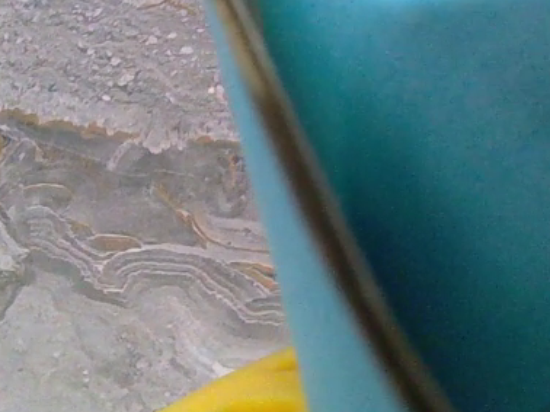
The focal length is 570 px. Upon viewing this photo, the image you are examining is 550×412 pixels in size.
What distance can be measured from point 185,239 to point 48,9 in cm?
9.7

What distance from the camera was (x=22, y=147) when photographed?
0.201m

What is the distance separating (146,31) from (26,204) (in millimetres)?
70

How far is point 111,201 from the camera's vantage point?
19.5 cm

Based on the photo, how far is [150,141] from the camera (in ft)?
0.644

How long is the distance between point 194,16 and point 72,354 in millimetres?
118

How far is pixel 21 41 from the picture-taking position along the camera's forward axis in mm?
206

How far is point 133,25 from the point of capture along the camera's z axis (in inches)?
7.96

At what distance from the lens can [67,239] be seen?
195 mm

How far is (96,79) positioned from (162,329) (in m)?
0.087

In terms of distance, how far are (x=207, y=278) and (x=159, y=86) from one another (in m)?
0.067

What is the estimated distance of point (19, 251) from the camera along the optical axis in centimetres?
19.6

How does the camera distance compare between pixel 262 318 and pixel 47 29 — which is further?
pixel 47 29

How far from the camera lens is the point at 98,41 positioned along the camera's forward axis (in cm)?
20.3

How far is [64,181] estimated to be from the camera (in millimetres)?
198

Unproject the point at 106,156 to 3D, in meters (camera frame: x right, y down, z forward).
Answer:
(-0.056, -0.017, 0.197)

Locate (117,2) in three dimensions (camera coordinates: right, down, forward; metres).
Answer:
(-0.056, -0.072, 0.204)

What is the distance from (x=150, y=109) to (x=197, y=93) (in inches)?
0.65

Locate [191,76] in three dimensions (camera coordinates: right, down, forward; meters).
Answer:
(-0.028, -0.045, 0.198)
